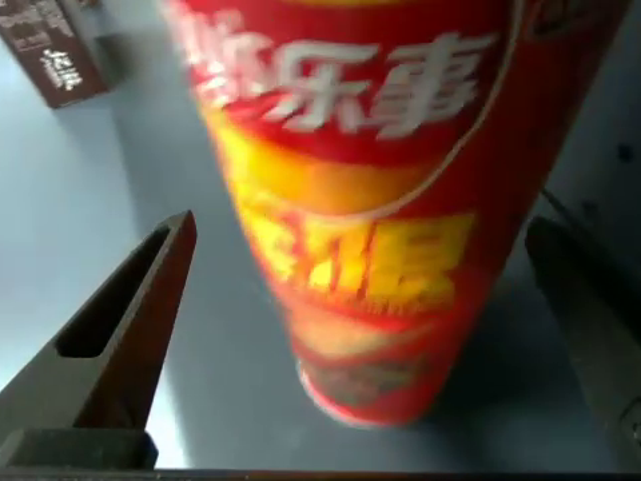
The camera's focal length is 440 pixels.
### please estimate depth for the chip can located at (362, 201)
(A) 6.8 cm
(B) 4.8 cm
(A)

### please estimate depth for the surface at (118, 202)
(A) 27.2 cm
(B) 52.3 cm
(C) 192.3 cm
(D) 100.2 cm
(A)

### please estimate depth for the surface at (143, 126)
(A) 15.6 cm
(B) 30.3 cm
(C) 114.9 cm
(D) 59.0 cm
(B)

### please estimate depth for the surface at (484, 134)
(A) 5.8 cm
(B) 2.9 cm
(A)

